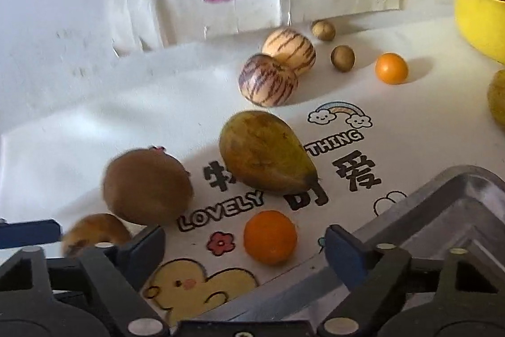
Input: Quick check: the striped pepino melon seen at (266, 81) wider than 4 in?
A. No B. Yes
Output: A.
Input: How far into the scene is the brown kiwi seen at (147, 188), counting from the camera?
A. 8 in B. 5 in C. 13 in D. 3 in
Output: A.
Input: The metal tray seen at (467, 208) — depth?
A. 5 in B. 8 in
Output: B.
Input: What is the Euclidean distance between the metal tray seen at (467, 208) and the brown kiwi seen at (147, 188)?
A. 9 in B. 3 in C. 5 in
Output: A.
